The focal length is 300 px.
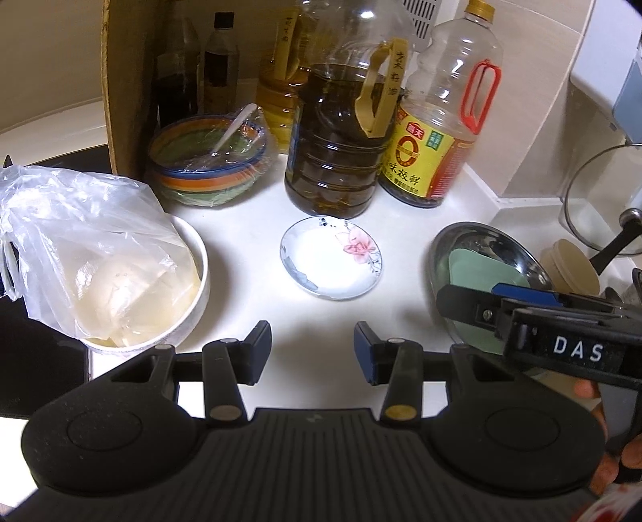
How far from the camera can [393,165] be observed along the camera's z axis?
0.376 m

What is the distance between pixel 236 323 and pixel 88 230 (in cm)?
14.7

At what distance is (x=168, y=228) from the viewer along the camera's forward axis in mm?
199

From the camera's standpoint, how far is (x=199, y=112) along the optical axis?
0.389m

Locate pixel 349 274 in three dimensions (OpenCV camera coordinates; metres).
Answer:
(0.036, 0.019, 0.305)

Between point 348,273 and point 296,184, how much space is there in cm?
11.4

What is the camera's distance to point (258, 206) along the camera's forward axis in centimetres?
34.8

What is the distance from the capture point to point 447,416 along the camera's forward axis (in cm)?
5.5

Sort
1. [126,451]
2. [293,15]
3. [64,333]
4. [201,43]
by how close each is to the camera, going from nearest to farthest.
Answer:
1. [126,451]
2. [64,333]
3. [293,15]
4. [201,43]

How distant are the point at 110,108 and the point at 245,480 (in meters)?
0.223

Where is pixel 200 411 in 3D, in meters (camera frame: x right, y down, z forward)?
(-0.087, 0.119, 0.196)

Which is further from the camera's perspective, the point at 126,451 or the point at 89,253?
the point at 89,253

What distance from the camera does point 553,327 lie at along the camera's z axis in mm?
91

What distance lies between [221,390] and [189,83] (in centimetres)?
41.7

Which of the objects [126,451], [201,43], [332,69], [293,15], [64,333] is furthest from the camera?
[201,43]

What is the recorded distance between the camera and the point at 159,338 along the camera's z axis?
0.167 m

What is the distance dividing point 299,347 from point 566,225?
63.0 centimetres

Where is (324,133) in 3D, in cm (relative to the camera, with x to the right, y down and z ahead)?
(1.0, -11.8, 27.2)

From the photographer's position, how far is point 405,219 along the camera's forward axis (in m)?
0.381

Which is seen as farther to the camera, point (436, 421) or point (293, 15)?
point (293, 15)

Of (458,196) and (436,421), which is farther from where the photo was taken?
(458,196)

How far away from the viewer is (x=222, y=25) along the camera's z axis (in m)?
0.324

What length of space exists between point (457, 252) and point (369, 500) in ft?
1.126
